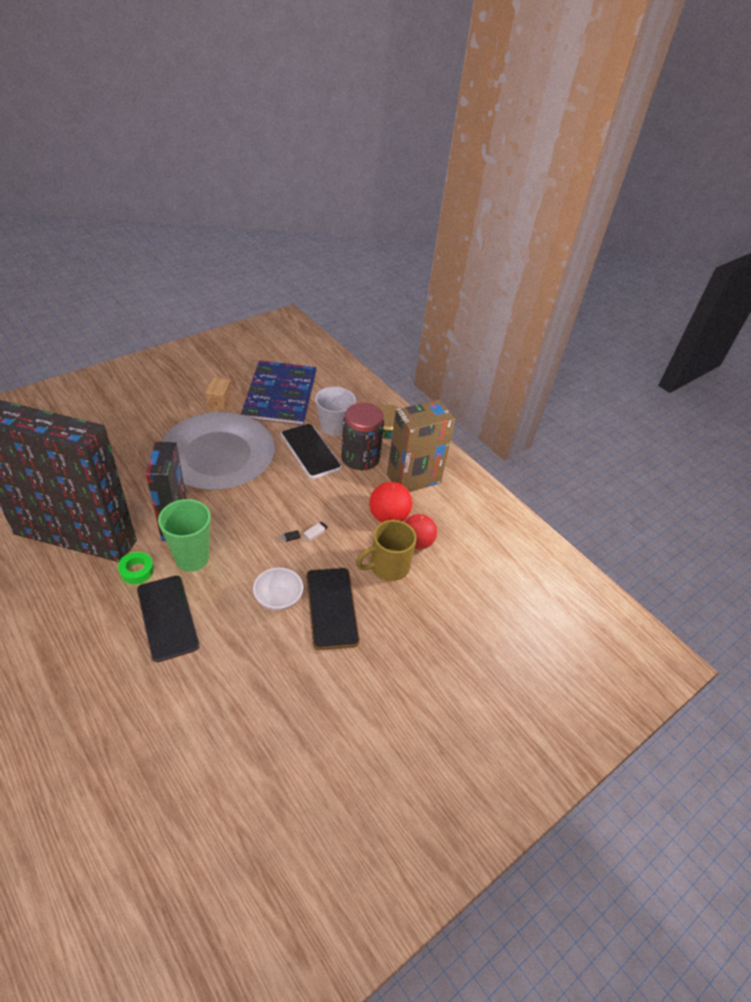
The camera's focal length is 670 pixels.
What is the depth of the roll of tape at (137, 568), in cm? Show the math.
Physical size ≈ 5.9 cm
Edge pixels: (118, 568), (154, 568)
Size in the image = 154 - 118 = 36 px
Distance = focal length * physical size / size in the image = 670 * 5.9 / 36 = 109.8 cm
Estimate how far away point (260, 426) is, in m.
1.43
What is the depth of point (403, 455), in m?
1.28
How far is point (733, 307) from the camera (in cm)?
268.1
